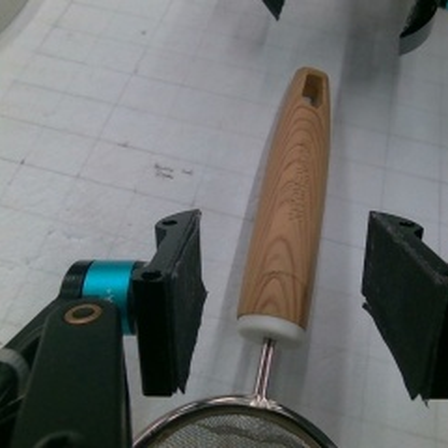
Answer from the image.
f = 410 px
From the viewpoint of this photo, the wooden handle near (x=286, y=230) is 12.7 cm away.
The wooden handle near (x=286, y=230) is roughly 2.1 cm across.
